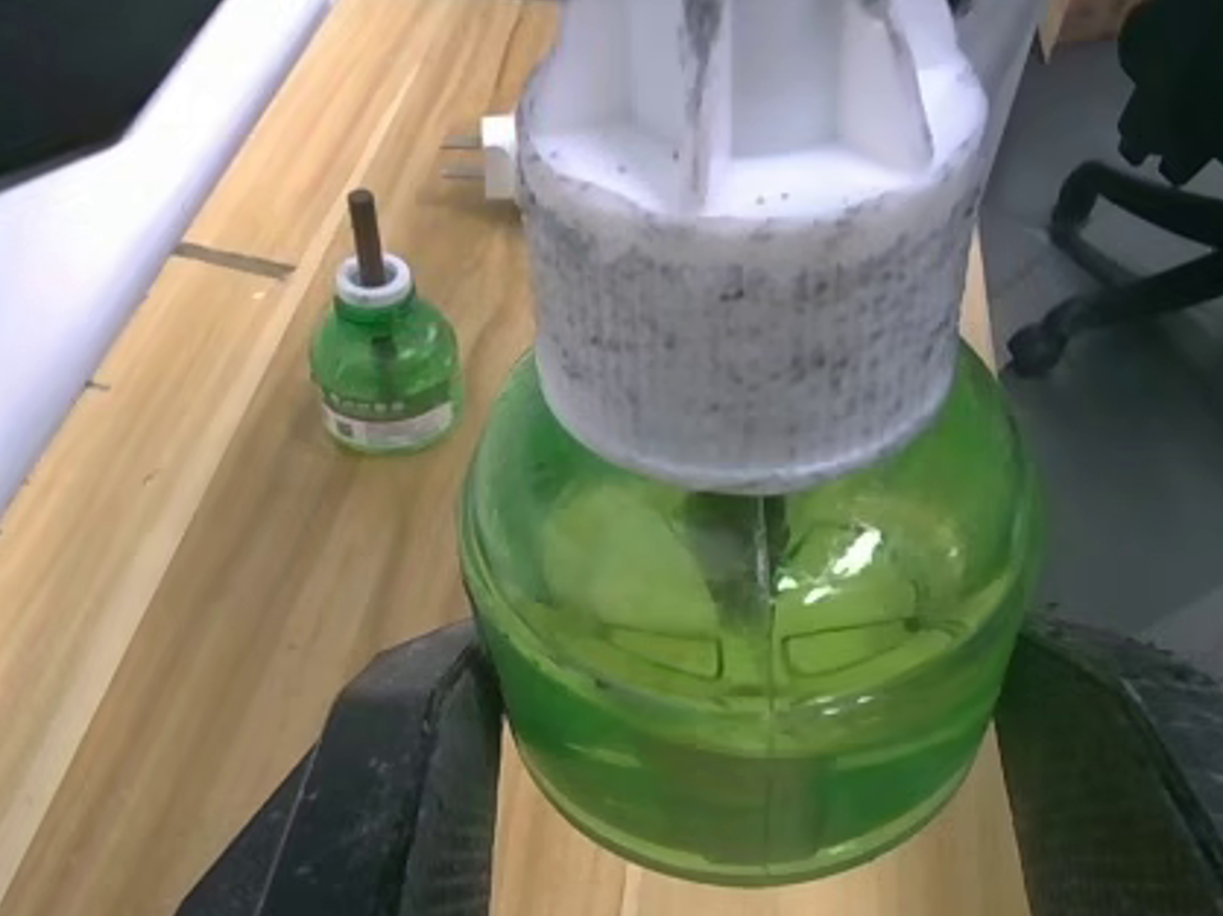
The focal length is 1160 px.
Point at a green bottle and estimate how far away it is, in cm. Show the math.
Position in the image: (387, 358)
Endpoints: (323, 321), (446, 321)
Apparent size = 446 - 323 = 123 px
Real size: about 3.5 cm
Distance = focal length * real size / apparent size = 1160 * 3.5 / 123 = 33.0 cm
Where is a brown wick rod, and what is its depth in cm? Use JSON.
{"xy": [373, 270], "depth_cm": 32.2}
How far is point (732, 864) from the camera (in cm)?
8.7
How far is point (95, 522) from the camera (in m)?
0.325
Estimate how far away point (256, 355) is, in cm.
37.6
